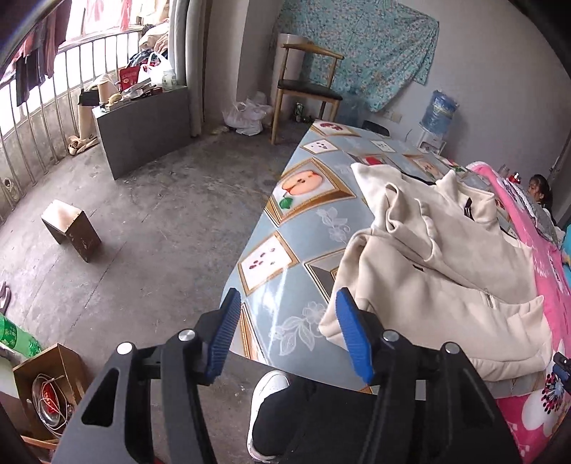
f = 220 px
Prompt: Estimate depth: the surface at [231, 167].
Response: Its depth is about 105.0 cm.

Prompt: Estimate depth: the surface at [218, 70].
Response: Its depth is about 107.6 cm.

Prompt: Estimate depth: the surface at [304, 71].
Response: Its depth is about 136.0 cm.

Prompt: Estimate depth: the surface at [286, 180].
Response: Its depth is about 34.1 cm.

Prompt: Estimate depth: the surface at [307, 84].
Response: Its depth is about 112.4 cm.

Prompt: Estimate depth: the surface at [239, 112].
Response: Its depth is about 123.9 cm.

